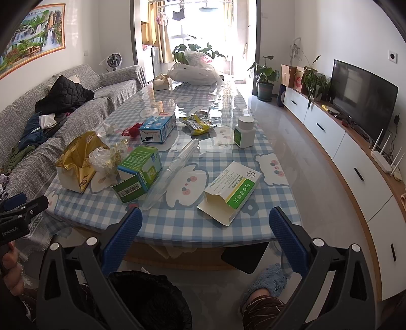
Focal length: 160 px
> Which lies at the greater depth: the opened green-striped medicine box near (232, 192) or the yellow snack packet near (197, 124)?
The yellow snack packet.
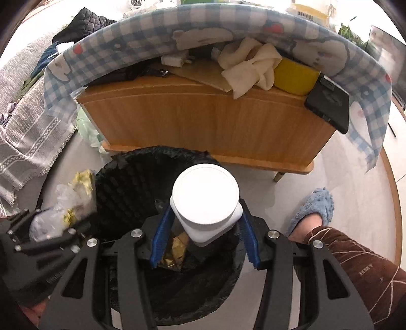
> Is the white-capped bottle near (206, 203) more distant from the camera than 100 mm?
No.
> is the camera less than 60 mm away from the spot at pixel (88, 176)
No.
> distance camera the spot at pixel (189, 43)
156 mm.
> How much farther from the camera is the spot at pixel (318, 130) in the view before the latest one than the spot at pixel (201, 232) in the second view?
1038 mm.
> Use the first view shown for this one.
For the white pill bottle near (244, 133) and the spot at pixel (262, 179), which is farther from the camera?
The white pill bottle near (244, 133).
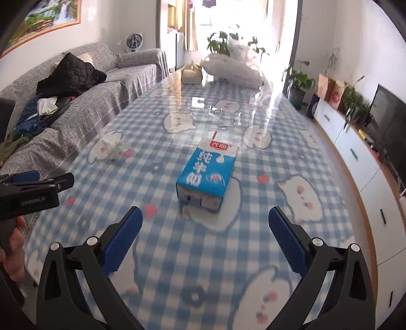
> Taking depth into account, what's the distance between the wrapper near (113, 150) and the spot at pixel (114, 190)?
85 mm.
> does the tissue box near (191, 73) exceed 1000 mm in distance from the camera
No.
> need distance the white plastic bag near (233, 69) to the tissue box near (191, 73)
187 mm.
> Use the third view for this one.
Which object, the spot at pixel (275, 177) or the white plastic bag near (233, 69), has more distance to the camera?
The white plastic bag near (233, 69).
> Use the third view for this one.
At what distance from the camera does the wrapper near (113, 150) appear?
265 mm.
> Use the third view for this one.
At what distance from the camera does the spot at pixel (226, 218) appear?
211 mm.
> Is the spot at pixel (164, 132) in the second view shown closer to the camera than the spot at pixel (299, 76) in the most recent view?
Yes.
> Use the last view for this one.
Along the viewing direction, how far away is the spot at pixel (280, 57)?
2056 mm.
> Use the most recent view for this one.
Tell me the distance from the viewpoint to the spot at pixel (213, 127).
375 mm.
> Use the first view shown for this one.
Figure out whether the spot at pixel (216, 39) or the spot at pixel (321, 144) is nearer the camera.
The spot at pixel (321, 144).
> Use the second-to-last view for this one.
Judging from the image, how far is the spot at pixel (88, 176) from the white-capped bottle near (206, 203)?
132 mm.
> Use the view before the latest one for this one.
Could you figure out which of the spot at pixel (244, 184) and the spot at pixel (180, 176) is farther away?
The spot at pixel (244, 184).
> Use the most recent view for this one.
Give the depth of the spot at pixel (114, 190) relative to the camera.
230 mm.
